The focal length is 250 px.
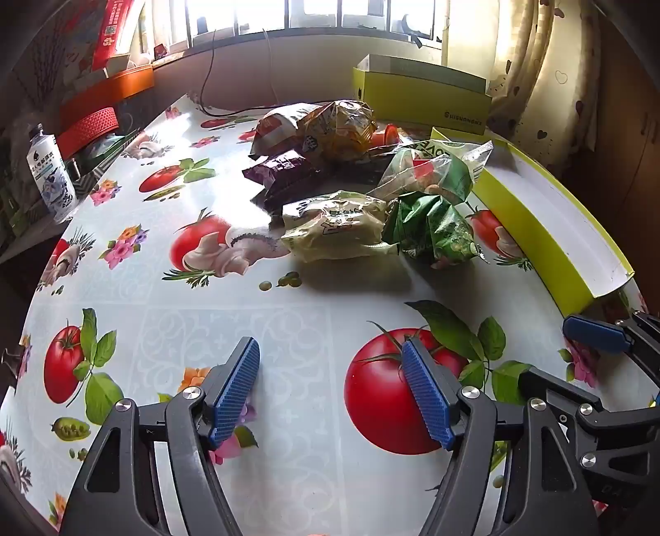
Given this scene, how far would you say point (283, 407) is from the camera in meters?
0.105

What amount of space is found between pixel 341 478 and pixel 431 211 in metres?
0.144

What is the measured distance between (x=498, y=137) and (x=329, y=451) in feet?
2.049

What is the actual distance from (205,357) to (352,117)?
214 mm

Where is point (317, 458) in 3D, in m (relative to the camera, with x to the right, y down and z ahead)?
(-0.005, 0.079, 0.090)

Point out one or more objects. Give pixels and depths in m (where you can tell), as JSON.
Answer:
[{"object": "table", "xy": [289, 473], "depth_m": 0.085}, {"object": "shallow yellow-green box", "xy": [553, 231]}, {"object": "clear-and-green bag", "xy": [433, 169]}, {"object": "crumpled green packet", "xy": [436, 233], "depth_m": 0.129}, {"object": "pale beige packet", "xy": [336, 231], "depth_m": 0.152}, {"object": "heart-patterned curtain", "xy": [536, 74]}]

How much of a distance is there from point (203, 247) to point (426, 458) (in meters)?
0.194

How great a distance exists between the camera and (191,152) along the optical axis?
30.9cm

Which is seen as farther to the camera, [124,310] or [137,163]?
[137,163]

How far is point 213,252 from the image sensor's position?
16.9 centimetres

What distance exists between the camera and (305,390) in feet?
0.364

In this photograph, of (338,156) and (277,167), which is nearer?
(277,167)

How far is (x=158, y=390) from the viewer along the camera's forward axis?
10.4 cm

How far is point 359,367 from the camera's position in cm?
11.9

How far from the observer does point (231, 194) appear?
21.9cm

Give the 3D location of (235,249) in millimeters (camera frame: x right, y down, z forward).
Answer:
(-66, -20, 171)

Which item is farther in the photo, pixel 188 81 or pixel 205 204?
pixel 188 81

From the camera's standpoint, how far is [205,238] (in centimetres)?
17.8
